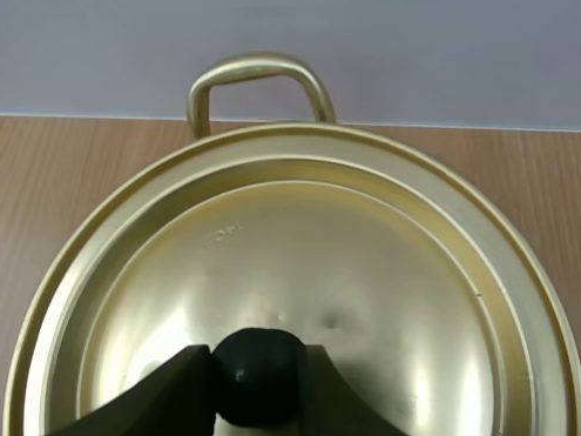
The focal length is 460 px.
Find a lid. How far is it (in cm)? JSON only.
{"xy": [323, 232], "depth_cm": 15.3}
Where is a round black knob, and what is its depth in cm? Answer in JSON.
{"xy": [255, 361], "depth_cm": 11.7}
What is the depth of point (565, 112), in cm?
21.9
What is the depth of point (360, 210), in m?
0.15
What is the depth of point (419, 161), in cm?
14.8
